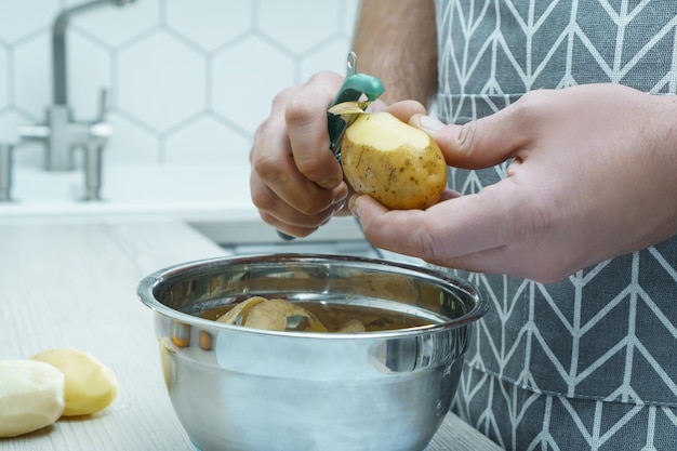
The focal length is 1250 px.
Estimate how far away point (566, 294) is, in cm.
104.2
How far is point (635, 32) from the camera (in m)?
1.002
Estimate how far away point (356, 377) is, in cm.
84.1
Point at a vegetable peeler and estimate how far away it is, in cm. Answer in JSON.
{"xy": [353, 95], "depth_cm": 97.0}
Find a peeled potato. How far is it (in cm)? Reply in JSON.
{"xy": [393, 162], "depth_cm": 92.3}
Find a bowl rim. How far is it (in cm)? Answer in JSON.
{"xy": [211, 325], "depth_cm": 84.1}
